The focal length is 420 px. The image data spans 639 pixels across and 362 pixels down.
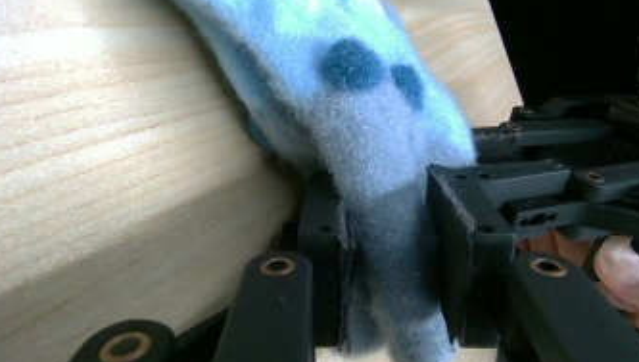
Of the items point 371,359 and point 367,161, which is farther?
point 371,359

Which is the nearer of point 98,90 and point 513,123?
point 98,90

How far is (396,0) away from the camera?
0.188 metres

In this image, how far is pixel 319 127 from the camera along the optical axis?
0.270 feet

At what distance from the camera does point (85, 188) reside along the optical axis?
0.072 metres

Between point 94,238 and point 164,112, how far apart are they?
28mm

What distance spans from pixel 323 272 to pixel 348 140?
26 millimetres

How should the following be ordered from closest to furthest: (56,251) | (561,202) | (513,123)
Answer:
(56,251) → (561,202) → (513,123)

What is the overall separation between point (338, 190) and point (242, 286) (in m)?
0.030

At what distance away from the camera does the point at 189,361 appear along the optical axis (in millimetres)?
63

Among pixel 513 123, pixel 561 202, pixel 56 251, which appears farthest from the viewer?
pixel 513 123

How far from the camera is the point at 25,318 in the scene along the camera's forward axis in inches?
2.46

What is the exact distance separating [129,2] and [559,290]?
9.3 centimetres

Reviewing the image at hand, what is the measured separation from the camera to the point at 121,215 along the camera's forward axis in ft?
0.247

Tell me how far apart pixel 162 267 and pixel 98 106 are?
3.1 centimetres

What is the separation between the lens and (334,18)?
89 millimetres

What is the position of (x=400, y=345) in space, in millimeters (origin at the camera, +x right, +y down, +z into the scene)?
(17, 34, 85)

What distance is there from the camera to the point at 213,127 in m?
0.095

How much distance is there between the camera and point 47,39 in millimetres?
73

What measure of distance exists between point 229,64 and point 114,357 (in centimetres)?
5.3

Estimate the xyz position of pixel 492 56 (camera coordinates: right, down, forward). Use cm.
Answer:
(13.0, -9.4, 30.1)

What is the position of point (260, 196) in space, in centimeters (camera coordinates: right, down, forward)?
(-1.4, 0.4, 9.9)

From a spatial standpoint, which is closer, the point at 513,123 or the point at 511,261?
the point at 511,261
